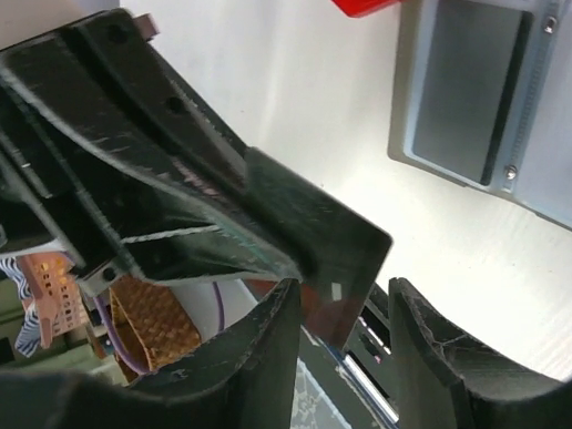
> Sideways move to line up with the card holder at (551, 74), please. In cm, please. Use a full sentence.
Relative to the jaws, the side-to-side position of the card holder at (551, 74) is 9.5 centimetres to the right.
